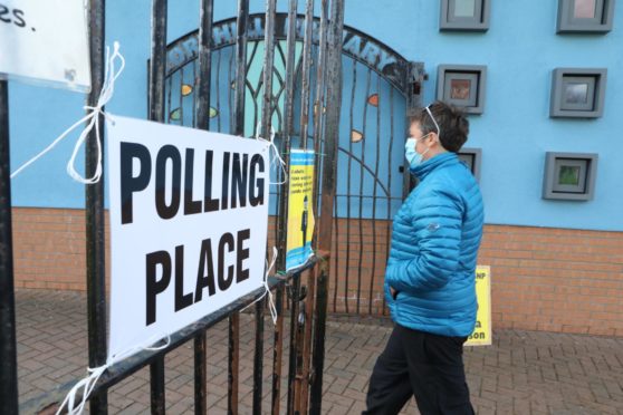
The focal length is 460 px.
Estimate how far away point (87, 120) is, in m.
0.867
